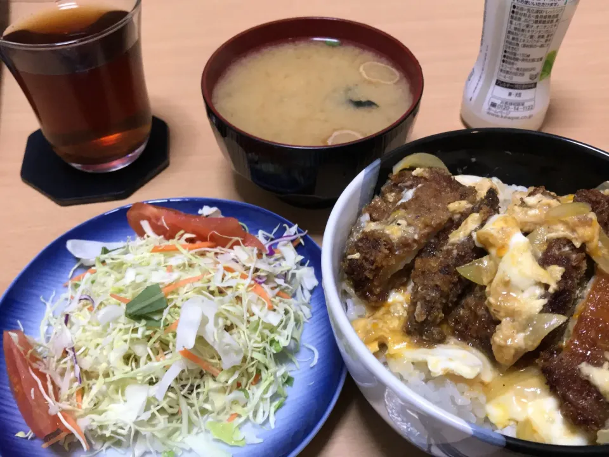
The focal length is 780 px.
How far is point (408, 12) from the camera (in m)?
0.573
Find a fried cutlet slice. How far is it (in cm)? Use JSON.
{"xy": [443, 270], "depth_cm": 31.6}
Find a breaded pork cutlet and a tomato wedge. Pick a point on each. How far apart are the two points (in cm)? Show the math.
Breaded pork cutlet: at (549, 257), depth ≈ 30.7 cm
Tomato wedge: at (189, 225), depth ≈ 41.1 cm
Difference across the image ≈ 15.8 cm
Depth difference = 41.1 - 30.7 = 10.4 cm
Total distance = √(difference across the image² + depth difference²) = √(15.8² + 10.4²) = 18.9 cm
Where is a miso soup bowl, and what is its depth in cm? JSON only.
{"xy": [307, 162], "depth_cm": 37.8}
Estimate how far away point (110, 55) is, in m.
0.423
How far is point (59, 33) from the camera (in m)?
0.431
